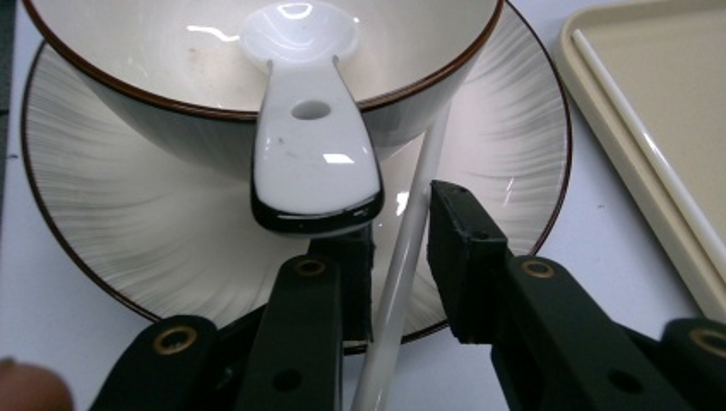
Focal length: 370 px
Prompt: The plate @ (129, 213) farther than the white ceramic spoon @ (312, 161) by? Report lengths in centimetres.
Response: about 6.7 cm

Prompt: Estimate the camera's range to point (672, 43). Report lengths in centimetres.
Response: about 20.4 cm

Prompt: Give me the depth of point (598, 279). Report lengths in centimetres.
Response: about 14.6 cm

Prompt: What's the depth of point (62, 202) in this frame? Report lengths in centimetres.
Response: about 10.4 cm

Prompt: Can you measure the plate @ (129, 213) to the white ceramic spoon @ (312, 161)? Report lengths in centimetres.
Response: about 9.6 cm

